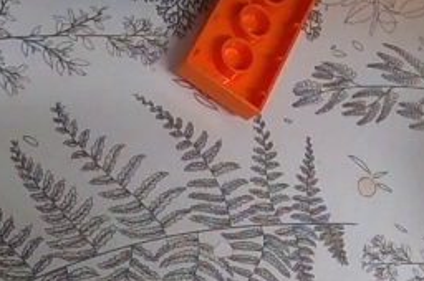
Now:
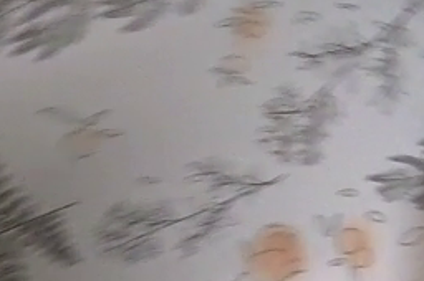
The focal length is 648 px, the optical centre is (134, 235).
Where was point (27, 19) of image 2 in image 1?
[355, 95]
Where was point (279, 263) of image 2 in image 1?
out of view
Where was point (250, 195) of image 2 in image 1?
out of view
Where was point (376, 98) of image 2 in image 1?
out of view
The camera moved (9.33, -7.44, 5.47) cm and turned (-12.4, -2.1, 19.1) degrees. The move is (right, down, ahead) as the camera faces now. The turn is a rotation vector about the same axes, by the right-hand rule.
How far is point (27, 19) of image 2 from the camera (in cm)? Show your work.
Same point in image 1: (355, 95)
Lens distortion: small
Without the rotation = (355, 95) rotated by (12.4, 2.1, -19.1) degrees = (313, -140)
Parallax in x = 313 - 27 = 286 px
Pixels from centre = 313 - 134 = 179 px
Depth = (focal length × move right - pixels from centre × move ahead) / parallax = (648 × 9.33 - 179 × 5.47) / 286 = (6045.84 - 979.13) / 286 = 5066.71 / 286 = 17.7 cm
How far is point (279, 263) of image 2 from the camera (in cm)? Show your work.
Same point in image 1: out of view, so can't triangulate
Depth ≈ 19.1 cm
